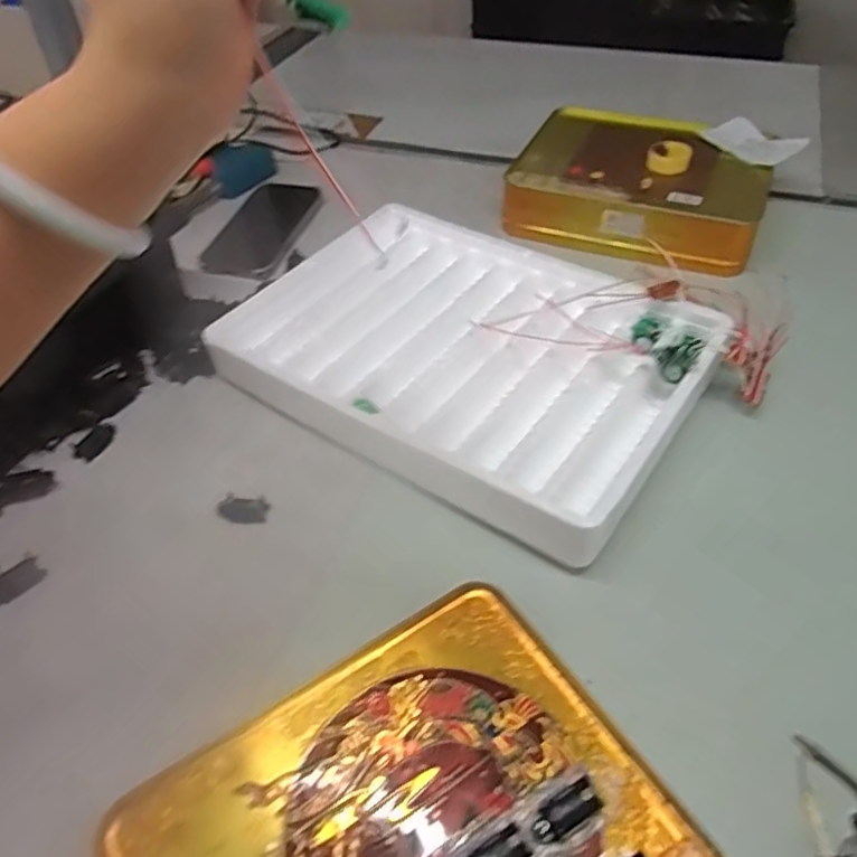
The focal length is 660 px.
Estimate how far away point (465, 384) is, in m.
0.51
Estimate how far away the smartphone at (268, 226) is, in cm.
70.6
